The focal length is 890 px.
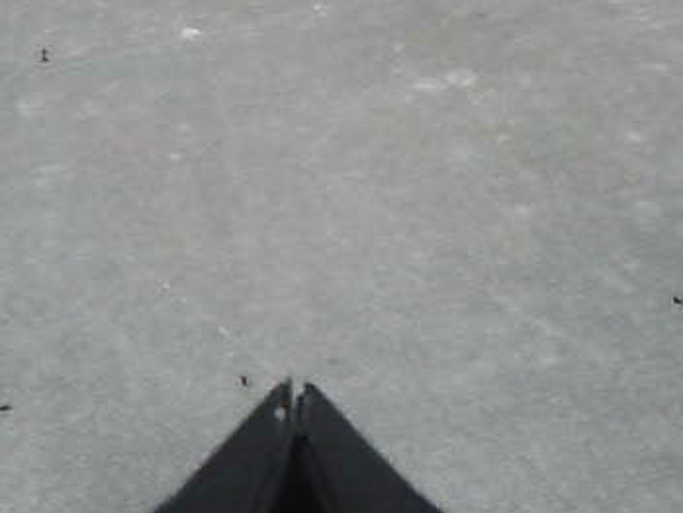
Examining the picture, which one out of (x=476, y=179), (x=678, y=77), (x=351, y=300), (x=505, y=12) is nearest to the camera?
(x=351, y=300)

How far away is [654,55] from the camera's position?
1.455 feet

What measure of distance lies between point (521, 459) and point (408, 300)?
71mm

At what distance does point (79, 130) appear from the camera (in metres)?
0.39

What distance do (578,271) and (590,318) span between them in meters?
0.02

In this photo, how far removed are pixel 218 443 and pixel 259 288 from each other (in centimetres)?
6.7

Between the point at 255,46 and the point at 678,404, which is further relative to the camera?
the point at 255,46

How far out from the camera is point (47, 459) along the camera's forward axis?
246 millimetres

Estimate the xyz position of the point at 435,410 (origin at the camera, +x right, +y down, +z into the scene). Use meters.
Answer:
(0.027, 0.045, 0.262)

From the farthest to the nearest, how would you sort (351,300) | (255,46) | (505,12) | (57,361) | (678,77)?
(505,12)
(255,46)
(678,77)
(351,300)
(57,361)

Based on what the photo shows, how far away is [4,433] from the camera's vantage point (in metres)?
0.25

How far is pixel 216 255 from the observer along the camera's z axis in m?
0.32

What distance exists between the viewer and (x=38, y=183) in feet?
1.17

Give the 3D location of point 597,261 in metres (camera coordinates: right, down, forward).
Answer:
(0.089, 0.002, 0.317)

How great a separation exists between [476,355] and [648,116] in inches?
6.88

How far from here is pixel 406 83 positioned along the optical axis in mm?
422

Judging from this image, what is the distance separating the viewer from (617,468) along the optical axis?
24.6cm

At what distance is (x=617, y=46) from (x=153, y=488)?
330 mm

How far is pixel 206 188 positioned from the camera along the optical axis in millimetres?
351

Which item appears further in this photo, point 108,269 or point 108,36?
point 108,36

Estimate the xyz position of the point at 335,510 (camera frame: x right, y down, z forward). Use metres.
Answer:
(-0.001, 0.026, 0.093)

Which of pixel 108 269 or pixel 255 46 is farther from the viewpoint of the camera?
pixel 255 46

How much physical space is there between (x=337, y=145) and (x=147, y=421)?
163 mm
